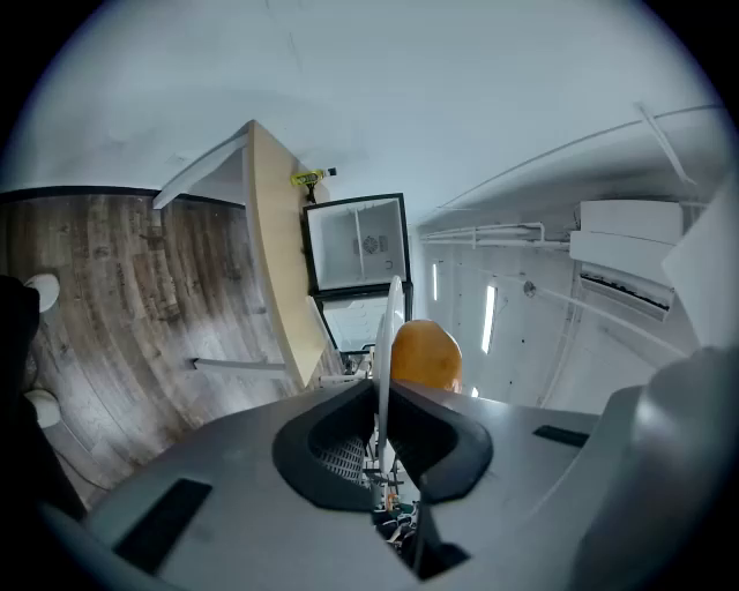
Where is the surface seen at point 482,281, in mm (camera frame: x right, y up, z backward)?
(2505, 314, -3562)

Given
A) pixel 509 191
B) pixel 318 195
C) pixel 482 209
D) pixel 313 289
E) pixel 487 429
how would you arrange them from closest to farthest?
pixel 487 429
pixel 313 289
pixel 318 195
pixel 509 191
pixel 482 209

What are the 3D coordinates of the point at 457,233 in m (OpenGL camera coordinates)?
(1.618, 1.151, -2.979)

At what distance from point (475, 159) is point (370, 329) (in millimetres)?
1182

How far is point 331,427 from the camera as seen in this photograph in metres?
0.067

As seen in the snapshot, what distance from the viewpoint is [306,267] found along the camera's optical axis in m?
0.768

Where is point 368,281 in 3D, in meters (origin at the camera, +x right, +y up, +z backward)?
(-0.012, 0.063, -0.790)

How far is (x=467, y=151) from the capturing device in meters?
0.717

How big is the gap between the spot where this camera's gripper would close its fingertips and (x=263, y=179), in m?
0.640

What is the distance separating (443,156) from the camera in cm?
79.4

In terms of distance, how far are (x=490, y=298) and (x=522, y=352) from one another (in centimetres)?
128.3

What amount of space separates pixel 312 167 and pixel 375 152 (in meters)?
0.353

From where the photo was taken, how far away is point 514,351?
2.642 m

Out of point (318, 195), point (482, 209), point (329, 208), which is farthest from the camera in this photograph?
point (482, 209)

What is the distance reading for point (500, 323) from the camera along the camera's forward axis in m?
3.040

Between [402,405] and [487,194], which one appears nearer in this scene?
[402,405]

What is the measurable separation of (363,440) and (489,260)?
4096mm

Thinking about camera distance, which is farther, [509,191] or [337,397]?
[509,191]

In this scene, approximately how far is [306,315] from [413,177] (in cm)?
119.5

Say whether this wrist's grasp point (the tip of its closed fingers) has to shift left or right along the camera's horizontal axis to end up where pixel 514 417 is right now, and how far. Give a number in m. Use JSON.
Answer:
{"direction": "right", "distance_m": 0.051}

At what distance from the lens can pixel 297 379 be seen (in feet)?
1.972

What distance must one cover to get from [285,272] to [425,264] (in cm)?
496.2

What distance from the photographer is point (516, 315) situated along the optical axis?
2.565 meters

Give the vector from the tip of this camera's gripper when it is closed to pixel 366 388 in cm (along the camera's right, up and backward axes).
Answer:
(-1.1, 0.0, 1.7)

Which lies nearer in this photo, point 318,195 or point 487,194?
point 318,195

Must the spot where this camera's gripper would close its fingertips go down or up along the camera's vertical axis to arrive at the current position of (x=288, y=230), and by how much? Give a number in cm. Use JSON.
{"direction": "up", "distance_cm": 30.3}

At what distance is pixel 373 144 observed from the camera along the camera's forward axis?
66.3 centimetres
